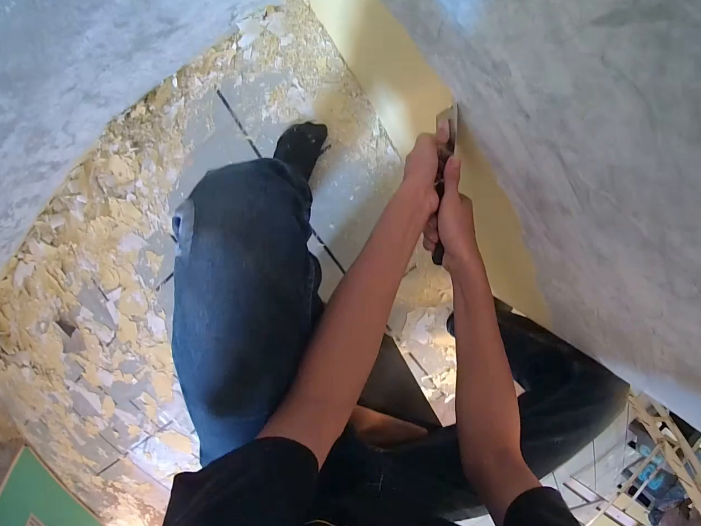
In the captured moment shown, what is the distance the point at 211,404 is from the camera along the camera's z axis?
259 mm

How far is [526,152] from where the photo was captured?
12.13 inches

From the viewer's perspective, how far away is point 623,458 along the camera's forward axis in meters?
1.394

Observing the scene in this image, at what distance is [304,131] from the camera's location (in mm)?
693

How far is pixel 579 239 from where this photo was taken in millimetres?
302

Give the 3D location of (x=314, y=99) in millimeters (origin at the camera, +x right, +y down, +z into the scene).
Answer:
(-87, -352, 682)

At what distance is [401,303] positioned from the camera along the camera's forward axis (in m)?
0.861

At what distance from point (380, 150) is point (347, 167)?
0.083 metres

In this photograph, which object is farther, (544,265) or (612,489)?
(612,489)

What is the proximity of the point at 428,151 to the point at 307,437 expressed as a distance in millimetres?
335

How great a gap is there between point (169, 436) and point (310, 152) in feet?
3.097

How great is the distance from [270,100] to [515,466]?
0.777 m

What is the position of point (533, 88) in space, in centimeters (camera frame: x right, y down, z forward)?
(15.5, -15.4, 23.8)

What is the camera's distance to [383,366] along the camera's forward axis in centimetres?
71.0

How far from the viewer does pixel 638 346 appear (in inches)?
11.07

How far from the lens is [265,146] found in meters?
0.702

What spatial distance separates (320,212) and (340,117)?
21.9 cm

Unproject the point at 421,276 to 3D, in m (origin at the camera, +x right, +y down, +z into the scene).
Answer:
(0.178, 0.034, 0.847)

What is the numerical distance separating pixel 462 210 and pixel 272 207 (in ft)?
0.800
